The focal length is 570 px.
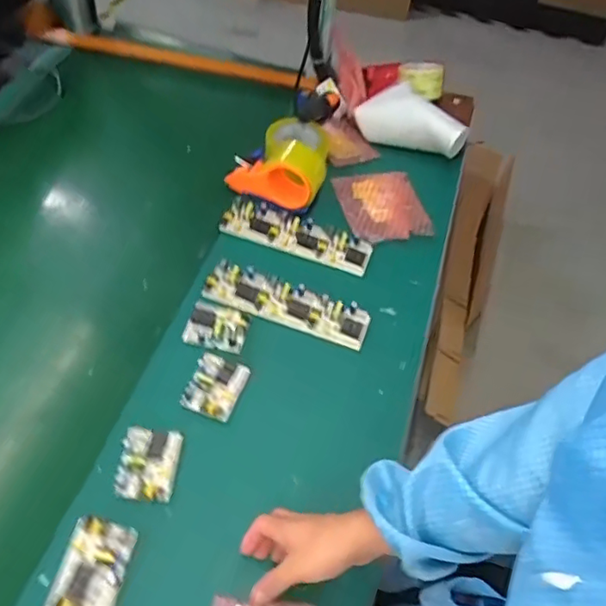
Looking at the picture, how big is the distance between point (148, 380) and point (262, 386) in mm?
155

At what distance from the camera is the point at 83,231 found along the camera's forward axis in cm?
91.9

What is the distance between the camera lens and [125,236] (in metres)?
0.92

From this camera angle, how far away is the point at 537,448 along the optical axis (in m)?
0.44

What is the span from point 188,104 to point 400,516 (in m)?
1.01

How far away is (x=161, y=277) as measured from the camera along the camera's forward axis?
0.88 metres

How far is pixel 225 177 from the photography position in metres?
0.99

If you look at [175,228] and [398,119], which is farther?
[398,119]

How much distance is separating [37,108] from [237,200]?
460 mm

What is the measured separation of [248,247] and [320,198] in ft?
0.47

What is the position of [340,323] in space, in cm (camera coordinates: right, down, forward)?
(5.4, 2.9, 81.2)

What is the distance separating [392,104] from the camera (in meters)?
1.01

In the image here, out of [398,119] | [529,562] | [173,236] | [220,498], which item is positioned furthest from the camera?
[398,119]

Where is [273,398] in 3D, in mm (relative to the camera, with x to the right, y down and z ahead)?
(-40, 128, 754)

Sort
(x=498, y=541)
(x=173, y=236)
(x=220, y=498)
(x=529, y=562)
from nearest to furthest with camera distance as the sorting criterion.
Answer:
(x=529, y=562) → (x=498, y=541) → (x=220, y=498) → (x=173, y=236)

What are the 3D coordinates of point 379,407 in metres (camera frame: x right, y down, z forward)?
(0.104, 0.142, 0.769)

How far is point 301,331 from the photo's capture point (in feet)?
2.65

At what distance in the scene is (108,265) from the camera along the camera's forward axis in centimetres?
91.5

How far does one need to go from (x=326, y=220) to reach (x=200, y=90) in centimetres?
53.6

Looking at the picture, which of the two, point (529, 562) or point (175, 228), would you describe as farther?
point (175, 228)

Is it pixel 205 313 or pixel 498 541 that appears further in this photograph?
pixel 205 313

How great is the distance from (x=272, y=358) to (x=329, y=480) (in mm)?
178

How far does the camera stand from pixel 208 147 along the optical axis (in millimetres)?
1072
